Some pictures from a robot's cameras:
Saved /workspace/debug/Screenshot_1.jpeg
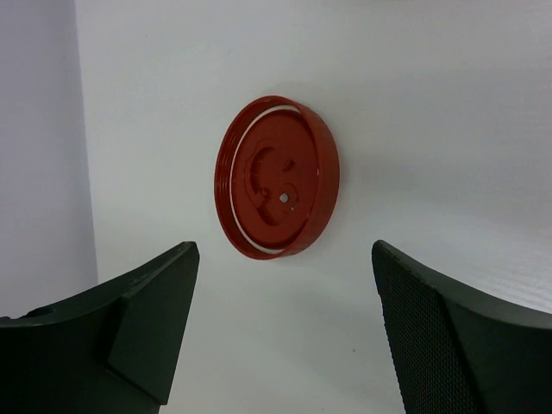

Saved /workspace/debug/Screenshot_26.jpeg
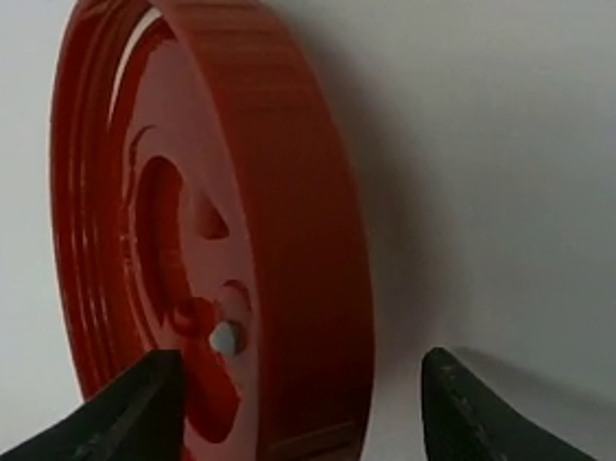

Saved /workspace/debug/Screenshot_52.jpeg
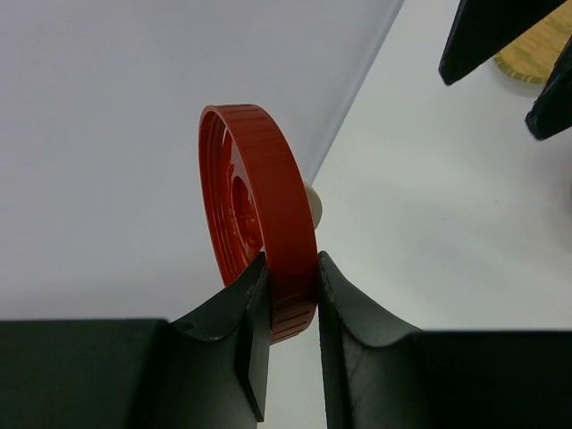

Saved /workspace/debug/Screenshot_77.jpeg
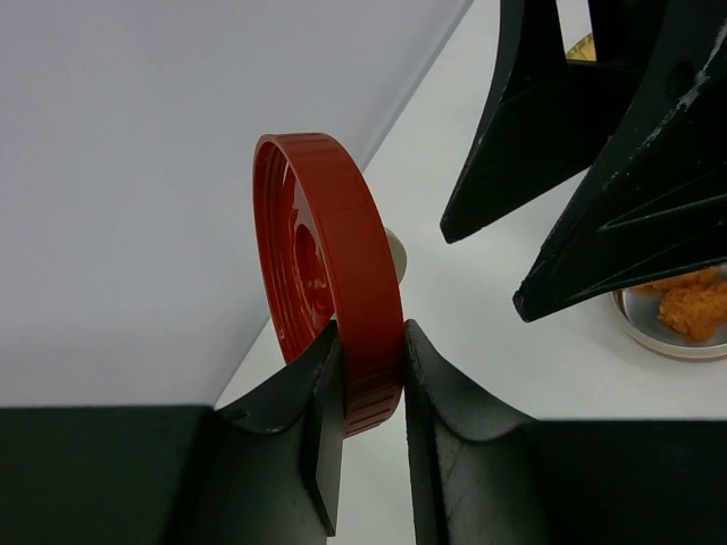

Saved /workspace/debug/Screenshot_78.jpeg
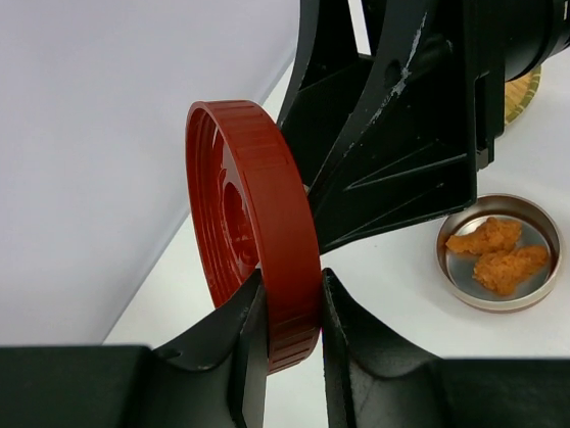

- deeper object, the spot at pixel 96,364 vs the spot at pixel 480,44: The spot at pixel 480,44.
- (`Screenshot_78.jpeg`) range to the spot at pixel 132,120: 22.0 inches.
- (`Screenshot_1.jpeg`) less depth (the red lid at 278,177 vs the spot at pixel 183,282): The spot at pixel 183,282.
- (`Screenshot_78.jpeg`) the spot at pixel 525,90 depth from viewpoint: 17.8 inches.
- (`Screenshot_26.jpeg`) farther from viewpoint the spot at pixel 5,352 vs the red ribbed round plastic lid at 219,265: The spot at pixel 5,352.
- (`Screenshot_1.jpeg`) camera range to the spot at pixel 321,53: 9.1 inches.
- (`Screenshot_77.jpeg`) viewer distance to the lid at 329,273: 4.7 inches.
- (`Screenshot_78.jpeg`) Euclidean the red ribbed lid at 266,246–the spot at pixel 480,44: 3.8 inches.
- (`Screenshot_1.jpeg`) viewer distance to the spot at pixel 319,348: 10.8 inches.
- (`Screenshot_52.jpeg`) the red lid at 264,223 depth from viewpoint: 4.7 inches.
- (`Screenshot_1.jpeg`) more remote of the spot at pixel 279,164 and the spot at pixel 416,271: The spot at pixel 279,164.
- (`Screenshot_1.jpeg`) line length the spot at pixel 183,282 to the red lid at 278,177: 5.2 inches.
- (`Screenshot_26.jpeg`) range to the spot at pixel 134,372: 5.1 inches.
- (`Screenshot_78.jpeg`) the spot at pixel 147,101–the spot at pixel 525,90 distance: 18.9 inches.
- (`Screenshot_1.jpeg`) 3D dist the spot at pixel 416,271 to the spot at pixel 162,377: 3.5 inches.
